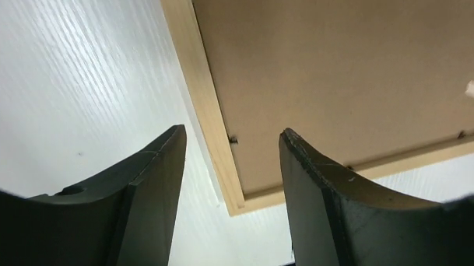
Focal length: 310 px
how far till the fingertips are even with the brown backing at (336, 14)
[centimeters] Just the number. 6.9
The brown backing at (336, 14), relative to the gripper: left side or right side? right
